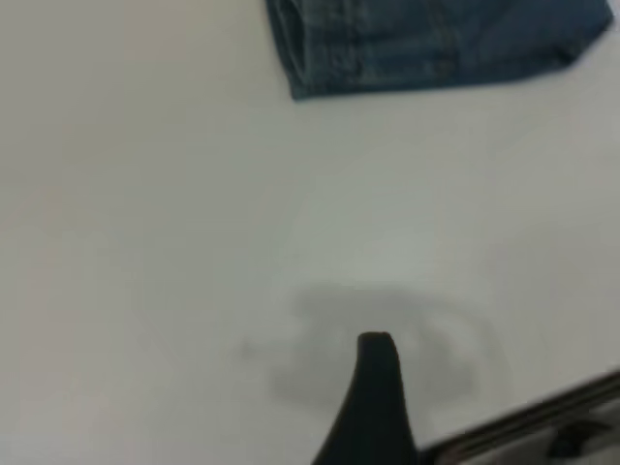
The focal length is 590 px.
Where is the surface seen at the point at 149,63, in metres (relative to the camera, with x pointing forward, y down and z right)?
(0.553, -0.163, -0.154)

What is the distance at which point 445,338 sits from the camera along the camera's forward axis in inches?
18.53

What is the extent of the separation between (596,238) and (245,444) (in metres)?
0.323

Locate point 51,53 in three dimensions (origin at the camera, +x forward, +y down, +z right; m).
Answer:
(0.556, -0.173, -0.245)

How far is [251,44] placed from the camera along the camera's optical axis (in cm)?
54.7

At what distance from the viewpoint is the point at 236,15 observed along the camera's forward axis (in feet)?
1.827

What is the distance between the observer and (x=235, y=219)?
499mm

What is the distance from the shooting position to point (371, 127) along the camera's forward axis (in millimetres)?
513

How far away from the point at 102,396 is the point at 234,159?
220 millimetres

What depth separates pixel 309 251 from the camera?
490 millimetres

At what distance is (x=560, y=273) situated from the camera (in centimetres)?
48.0

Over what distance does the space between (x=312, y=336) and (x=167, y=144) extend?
0.209m

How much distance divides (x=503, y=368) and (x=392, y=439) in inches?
15.98

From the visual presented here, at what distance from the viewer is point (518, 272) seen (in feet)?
1.579

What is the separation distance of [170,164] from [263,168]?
8.0 cm

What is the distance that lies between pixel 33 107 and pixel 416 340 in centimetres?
40.1

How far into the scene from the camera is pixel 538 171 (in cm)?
49.9

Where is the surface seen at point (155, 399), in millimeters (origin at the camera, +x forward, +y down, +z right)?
(463, 124, -125)
